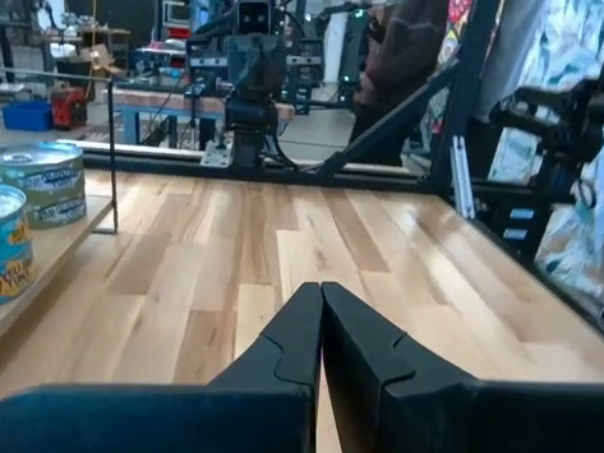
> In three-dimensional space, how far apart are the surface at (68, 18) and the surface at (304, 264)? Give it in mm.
4712
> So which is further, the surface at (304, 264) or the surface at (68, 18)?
surface at (68, 18)
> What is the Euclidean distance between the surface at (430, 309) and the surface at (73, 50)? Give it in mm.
4841
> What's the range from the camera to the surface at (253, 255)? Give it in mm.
490
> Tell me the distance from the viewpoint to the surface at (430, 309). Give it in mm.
424
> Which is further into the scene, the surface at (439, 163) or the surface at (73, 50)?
surface at (73, 50)
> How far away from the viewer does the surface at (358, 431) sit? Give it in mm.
73
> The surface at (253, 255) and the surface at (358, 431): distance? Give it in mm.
422
